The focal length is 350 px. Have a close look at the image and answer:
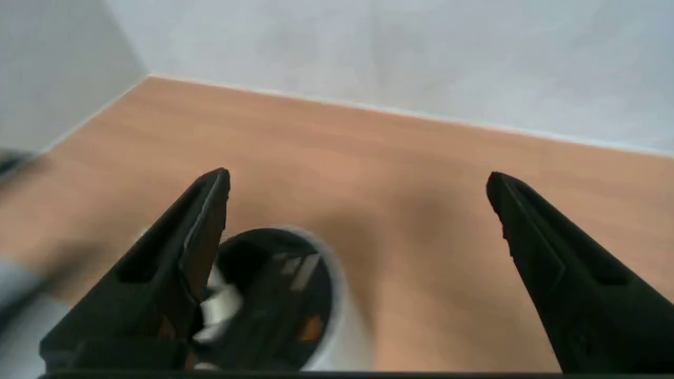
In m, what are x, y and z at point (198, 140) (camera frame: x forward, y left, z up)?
(0.812, 0.320, 0.106)

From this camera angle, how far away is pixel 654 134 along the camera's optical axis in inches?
21.50

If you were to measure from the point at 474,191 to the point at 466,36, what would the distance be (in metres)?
0.251

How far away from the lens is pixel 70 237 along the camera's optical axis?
0.667 m

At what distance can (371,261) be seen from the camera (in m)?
0.511

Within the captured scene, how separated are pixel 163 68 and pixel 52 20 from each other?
0.265 m

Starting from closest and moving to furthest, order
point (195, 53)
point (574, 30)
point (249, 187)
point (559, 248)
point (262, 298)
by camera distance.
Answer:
1. point (559, 248)
2. point (262, 298)
3. point (574, 30)
4. point (249, 187)
5. point (195, 53)

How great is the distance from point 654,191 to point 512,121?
23.3 centimetres

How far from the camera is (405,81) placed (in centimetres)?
67.5

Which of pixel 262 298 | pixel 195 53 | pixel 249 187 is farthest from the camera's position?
pixel 195 53

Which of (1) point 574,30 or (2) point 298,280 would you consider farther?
(1) point 574,30

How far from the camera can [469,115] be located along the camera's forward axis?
0.670 meters

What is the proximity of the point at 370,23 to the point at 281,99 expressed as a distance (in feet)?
1.065

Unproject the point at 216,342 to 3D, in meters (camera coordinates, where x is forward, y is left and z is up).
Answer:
(0.261, 0.090, -0.119)

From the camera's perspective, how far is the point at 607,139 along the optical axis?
58.4 cm

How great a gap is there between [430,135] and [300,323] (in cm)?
50.7

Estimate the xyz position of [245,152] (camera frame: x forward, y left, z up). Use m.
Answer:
(0.747, 0.192, 0.073)

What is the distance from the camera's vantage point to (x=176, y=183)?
71.5 centimetres

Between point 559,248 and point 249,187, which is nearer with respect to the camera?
point 559,248

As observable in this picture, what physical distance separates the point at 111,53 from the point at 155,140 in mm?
346

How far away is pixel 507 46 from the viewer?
542 mm

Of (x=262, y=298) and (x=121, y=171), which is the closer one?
(x=262, y=298)

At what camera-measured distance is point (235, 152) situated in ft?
2.474
